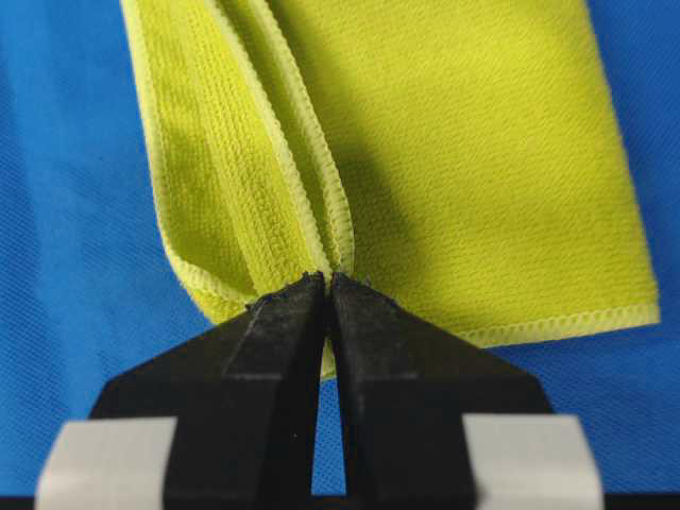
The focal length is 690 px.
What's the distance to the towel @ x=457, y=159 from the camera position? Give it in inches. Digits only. 7.7
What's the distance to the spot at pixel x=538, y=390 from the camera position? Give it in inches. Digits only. 3.3
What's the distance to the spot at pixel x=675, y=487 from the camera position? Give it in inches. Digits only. 7.5
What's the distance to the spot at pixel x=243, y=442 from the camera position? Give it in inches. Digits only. 3.0
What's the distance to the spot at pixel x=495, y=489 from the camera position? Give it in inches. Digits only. 3.0
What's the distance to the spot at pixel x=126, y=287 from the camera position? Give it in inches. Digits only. 8.7
